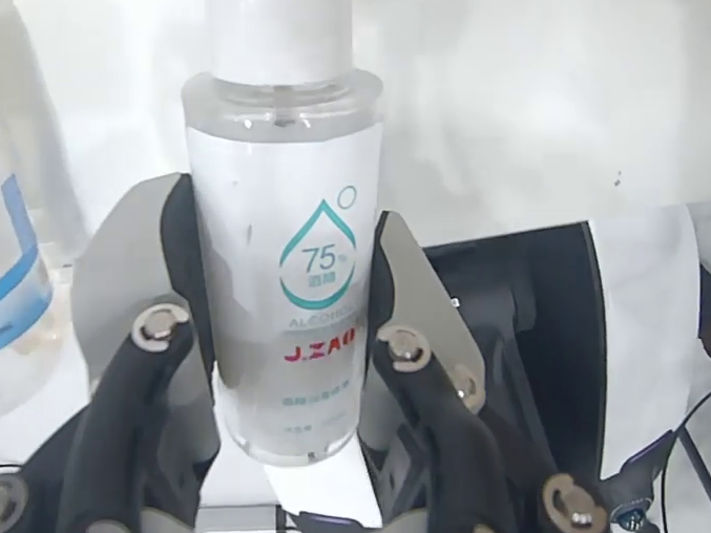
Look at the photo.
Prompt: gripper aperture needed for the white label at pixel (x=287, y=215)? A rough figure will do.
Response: Best guess: 35 mm.

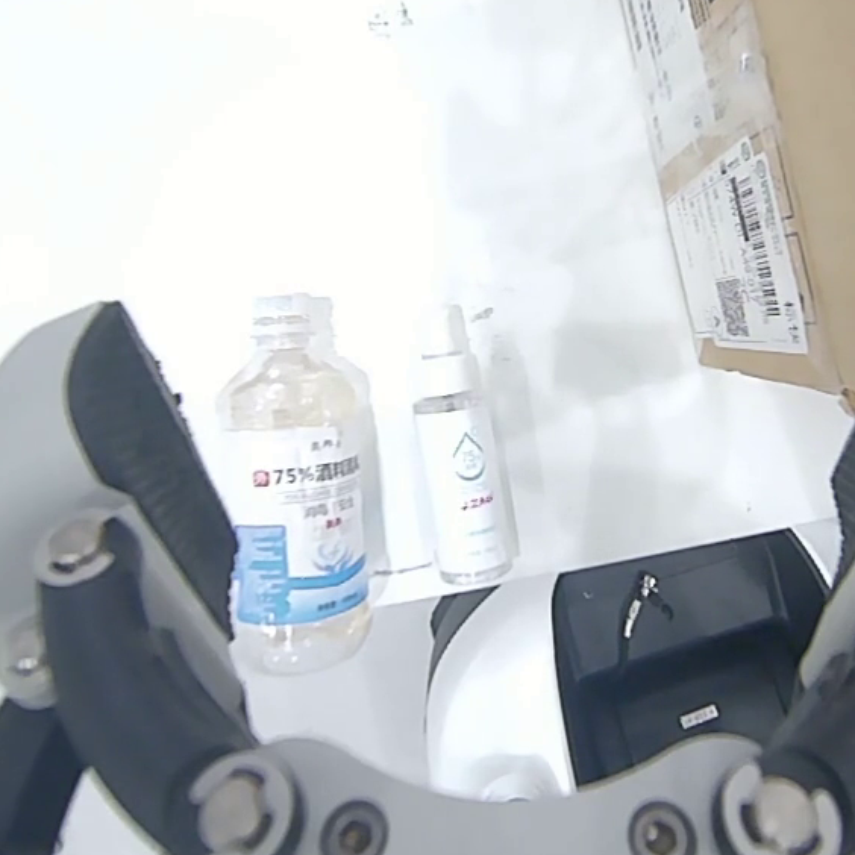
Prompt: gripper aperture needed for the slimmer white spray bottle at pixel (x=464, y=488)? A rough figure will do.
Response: Best guess: 39 mm.

